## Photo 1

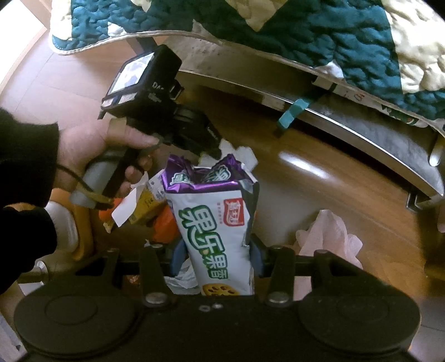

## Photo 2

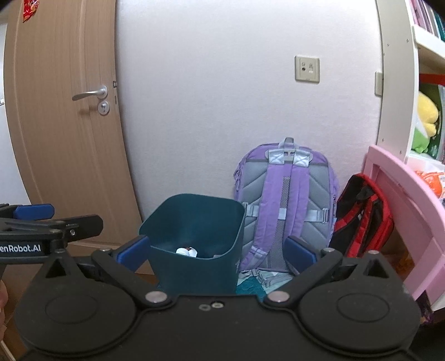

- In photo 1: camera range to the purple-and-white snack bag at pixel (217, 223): 4.1 inches.
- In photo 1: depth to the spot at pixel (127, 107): 6.8 inches.
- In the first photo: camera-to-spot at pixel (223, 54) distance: 10.6 inches.
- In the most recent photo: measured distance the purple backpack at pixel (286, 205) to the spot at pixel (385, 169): 12.9 inches.
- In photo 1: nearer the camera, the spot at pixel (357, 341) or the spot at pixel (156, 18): The spot at pixel (357, 341).
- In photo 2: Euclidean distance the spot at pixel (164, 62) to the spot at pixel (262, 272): 31.7 inches.
